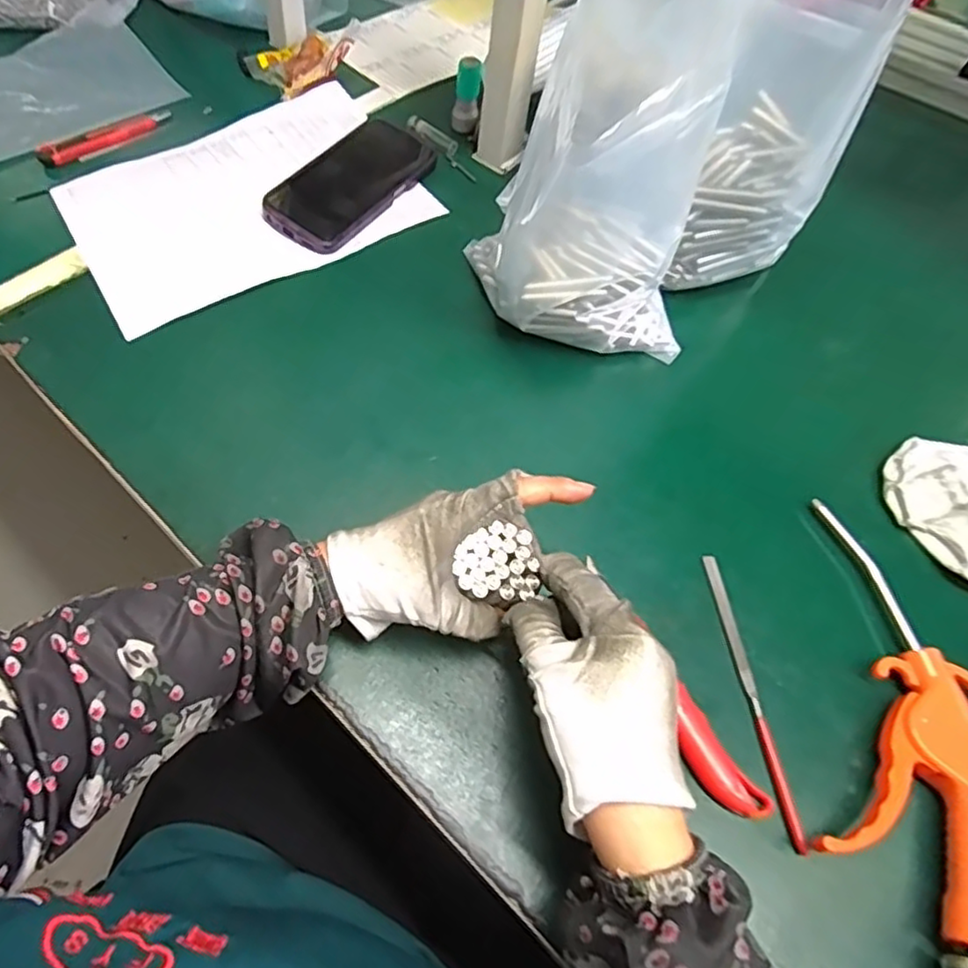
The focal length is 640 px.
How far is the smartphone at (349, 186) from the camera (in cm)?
57.0
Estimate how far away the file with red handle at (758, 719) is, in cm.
35.3
